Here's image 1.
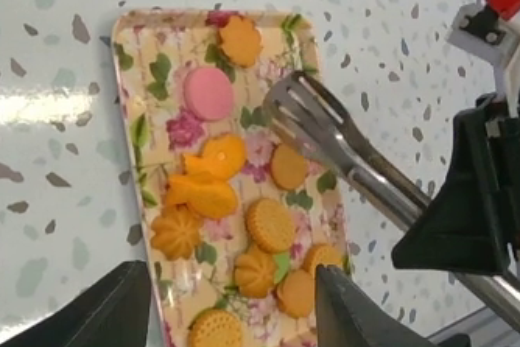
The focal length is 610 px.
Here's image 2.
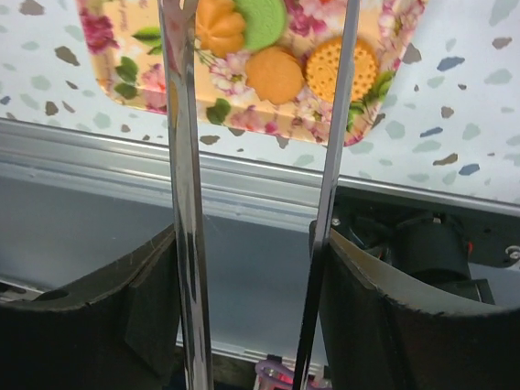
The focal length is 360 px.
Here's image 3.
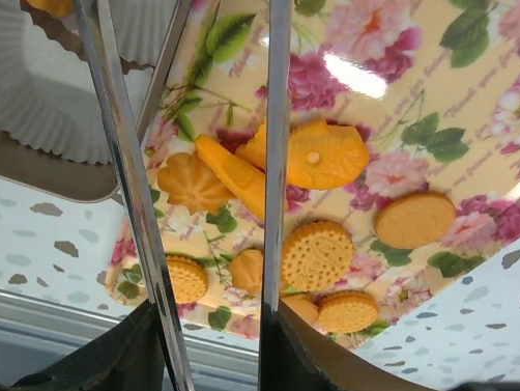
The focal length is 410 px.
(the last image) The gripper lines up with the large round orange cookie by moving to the right.
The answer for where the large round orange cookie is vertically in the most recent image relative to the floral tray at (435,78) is down.
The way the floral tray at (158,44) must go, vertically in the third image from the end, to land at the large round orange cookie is down.
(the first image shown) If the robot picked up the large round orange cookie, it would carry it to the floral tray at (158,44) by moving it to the left in the frame.
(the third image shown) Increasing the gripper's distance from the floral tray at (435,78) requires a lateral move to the left.
